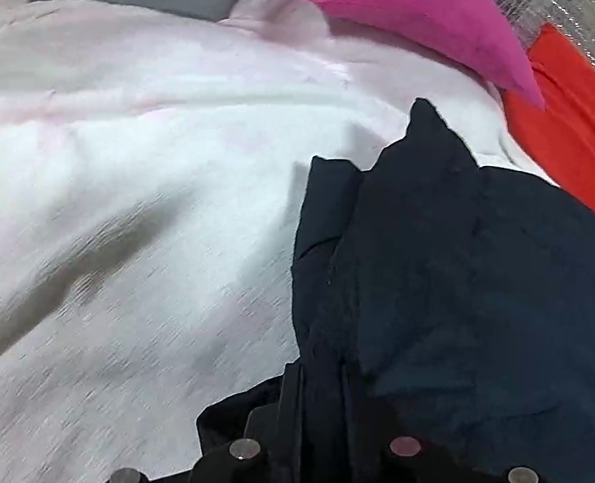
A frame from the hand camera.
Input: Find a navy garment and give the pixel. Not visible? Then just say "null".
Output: x=474, y=297
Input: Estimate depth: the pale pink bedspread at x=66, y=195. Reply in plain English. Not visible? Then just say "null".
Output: It's about 17.7 centimetres away.
